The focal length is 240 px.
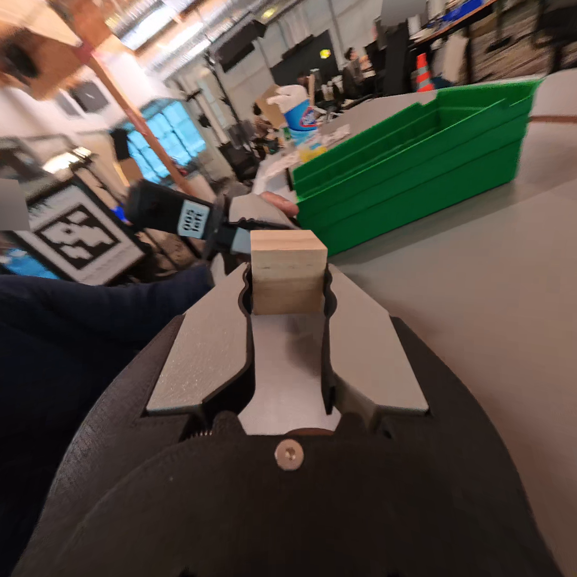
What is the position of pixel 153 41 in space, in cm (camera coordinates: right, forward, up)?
(-240.4, 429.9, 437.9)

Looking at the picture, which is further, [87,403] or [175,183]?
[175,183]

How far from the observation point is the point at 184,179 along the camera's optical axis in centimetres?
459.9

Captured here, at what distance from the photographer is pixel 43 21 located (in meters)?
2.960

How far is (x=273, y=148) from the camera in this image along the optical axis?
2100 millimetres

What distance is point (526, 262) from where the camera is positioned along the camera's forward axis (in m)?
0.220

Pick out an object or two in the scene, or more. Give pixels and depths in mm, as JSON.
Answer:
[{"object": "wipes canister", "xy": [299, 118], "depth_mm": 699}, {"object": "green bin", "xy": [437, 162], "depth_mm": 289}, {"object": "cube", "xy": [287, 274], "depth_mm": 125}, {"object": "grey table", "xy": [468, 281], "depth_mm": 235}, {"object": "marker board", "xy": [74, 243], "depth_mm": 736}]

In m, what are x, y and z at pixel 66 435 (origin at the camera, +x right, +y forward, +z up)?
(-0.281, 0.306, -0.185)

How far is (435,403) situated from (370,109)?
1471 mm

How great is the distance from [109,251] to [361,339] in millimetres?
946

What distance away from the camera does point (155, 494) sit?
0.044 meters

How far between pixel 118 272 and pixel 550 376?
0.996 m

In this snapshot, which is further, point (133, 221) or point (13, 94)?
point (13, 94)

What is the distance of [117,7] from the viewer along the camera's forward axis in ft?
10.252

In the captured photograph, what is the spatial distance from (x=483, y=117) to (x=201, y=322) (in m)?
0.356

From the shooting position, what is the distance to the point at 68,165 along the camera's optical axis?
5.061ft

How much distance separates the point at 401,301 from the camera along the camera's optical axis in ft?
0.830

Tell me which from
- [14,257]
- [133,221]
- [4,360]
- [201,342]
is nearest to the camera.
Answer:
[201,342]
